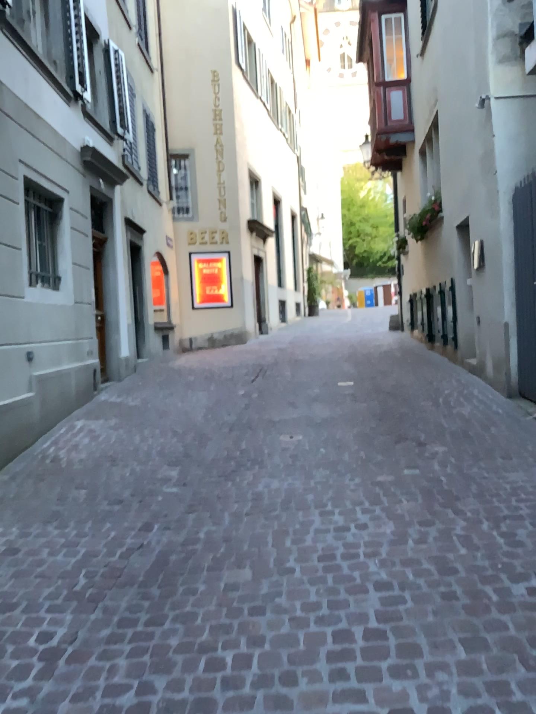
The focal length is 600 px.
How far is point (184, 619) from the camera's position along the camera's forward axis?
2385 mm

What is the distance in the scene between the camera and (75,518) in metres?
3.52

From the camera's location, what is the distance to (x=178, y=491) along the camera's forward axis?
3.97m

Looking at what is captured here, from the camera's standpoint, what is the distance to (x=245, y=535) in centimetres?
316

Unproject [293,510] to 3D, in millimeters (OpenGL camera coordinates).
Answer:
(151, -928, -3449)

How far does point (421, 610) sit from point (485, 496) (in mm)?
1304

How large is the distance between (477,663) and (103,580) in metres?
1.66

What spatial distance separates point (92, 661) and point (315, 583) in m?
0.93

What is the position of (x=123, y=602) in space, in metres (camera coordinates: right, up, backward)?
(-0.61, -1.08, -2.56)

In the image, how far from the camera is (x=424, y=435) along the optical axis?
4.82m

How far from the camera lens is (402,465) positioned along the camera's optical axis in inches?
161

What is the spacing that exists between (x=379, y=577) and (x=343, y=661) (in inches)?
23.2

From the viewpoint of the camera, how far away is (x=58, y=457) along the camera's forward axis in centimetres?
481

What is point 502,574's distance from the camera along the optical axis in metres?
2.48

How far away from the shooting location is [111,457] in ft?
15.7

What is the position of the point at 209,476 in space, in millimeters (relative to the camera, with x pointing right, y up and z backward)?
(-405, -902, -4230)
